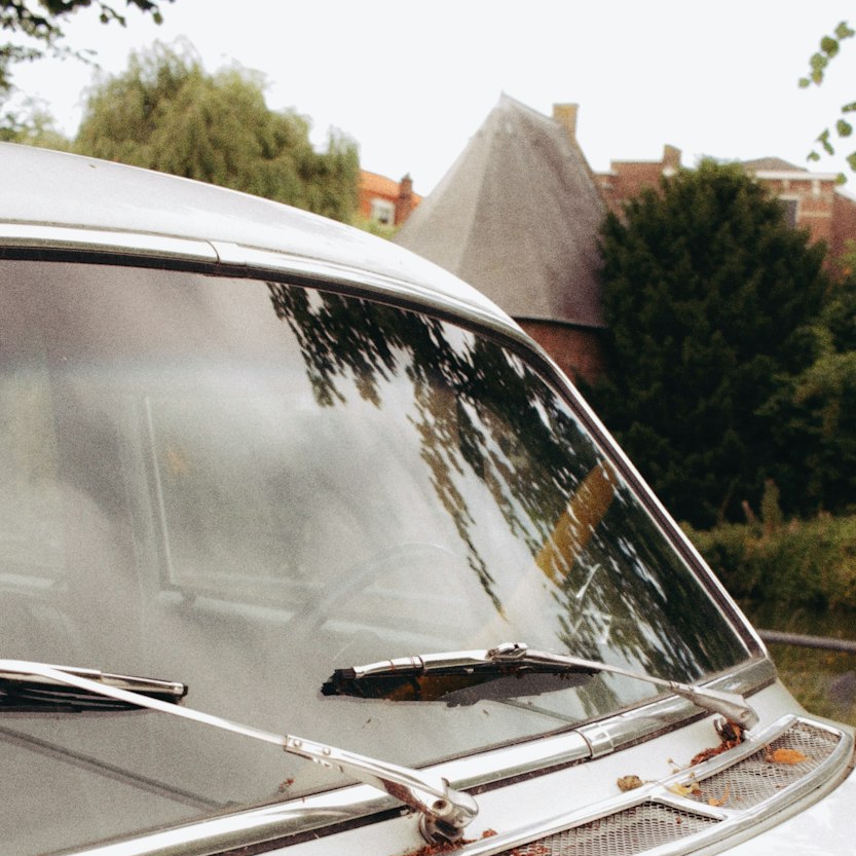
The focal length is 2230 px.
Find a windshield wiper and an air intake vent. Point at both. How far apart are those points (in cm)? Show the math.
Windshield wiper: pixel (511, 677), depth ≈ 234.9 cm
Air intake vent: pixel (574, 846), depth ≈ 221.1 cm
Offset in the image plane ≈ 18.1 cm
Depth offset = 234.9 - 221.1 = 13.8 cm
Total distance = √(offset in the image plane² + depth offset²) = √(18.1² + 13.8²) = 22.8 cm
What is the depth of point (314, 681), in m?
2.185
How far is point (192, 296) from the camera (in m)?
2.302
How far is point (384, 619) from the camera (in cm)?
233.2
